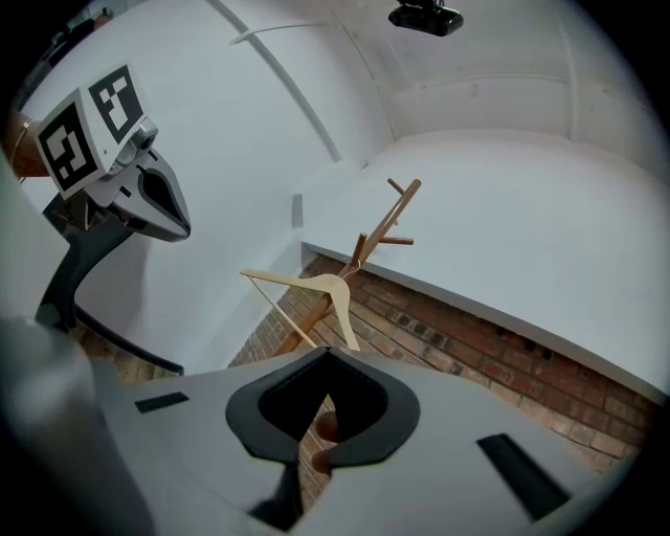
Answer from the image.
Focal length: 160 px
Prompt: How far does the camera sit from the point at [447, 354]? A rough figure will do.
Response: 0.39 m.

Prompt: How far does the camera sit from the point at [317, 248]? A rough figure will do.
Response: 0.93 m.

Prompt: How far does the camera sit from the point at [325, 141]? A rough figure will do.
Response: 0.97 m.

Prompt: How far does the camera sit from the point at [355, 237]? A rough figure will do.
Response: 0.74 m.

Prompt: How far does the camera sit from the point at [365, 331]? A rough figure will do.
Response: 0.59 m.

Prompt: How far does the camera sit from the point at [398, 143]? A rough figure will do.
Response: 1.27 m.

